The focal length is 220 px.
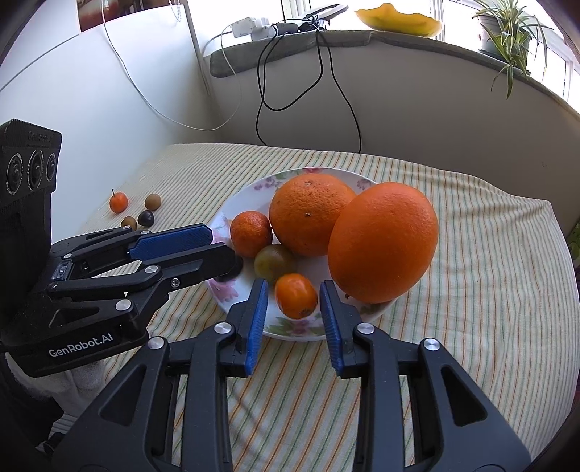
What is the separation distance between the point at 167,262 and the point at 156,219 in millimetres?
226

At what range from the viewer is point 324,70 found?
37.3cm

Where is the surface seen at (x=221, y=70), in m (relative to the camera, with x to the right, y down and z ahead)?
(-0.181, -0.413, 0.452)

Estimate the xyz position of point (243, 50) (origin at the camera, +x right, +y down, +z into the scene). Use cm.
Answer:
(-11.5, -42.9, 39.8)

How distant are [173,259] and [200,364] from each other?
60 mm

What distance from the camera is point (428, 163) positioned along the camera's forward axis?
1.376ft

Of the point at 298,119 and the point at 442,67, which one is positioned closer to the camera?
the point at 442,67

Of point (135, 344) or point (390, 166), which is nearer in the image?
point (135, 344)

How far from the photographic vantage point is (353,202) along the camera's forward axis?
125mm

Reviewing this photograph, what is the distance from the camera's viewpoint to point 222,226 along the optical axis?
0.663 feet

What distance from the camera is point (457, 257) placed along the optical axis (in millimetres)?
169

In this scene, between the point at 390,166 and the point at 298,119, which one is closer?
the point at 390,166

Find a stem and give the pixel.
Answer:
(113, 192)

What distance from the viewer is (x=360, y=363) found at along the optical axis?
64 millimetres

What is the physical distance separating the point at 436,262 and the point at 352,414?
14.5 cm

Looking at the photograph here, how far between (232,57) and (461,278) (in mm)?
617

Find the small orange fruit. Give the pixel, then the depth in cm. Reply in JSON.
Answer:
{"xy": [295, 296], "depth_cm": 11.3}

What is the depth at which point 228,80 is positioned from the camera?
1.551 ft

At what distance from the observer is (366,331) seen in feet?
0.246
